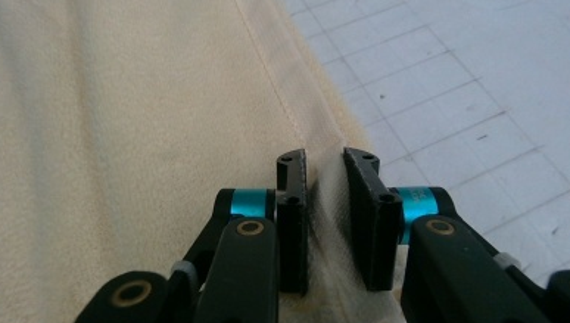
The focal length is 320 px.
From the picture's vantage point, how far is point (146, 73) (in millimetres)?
157

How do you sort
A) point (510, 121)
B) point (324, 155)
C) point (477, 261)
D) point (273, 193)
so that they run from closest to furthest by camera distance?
1. point (477, 261)
2. point (273, 193)
3. point (324, 155)
4. point (510, 121)

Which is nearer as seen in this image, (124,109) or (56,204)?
(56,204)

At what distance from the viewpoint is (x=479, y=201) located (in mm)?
120

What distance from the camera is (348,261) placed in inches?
3.52

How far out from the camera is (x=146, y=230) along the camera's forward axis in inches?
4.04

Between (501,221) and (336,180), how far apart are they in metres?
0.07

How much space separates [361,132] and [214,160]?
6.2 cm

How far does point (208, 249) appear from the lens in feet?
0.23

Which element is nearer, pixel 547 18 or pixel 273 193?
pixel 273 193

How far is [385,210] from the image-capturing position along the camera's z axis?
3.02 inches

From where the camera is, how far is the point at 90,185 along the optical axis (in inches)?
4.58

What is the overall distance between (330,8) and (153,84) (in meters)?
0.10

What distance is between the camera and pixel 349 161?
0.323ft

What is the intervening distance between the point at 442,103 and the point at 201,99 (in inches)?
4.23

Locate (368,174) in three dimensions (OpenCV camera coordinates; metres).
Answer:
(0.023, 0.004, 0.088)

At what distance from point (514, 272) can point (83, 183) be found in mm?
132

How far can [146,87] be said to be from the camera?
15.1 centimetres

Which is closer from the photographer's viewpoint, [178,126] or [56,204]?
[56,204]

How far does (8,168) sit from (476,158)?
188 mm

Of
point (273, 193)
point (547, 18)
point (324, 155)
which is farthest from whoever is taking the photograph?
point (547, 18)

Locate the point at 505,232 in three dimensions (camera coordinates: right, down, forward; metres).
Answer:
(0.081, 0.026, 0.114)

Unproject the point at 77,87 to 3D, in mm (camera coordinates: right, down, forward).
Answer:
(-99, -35, 154)
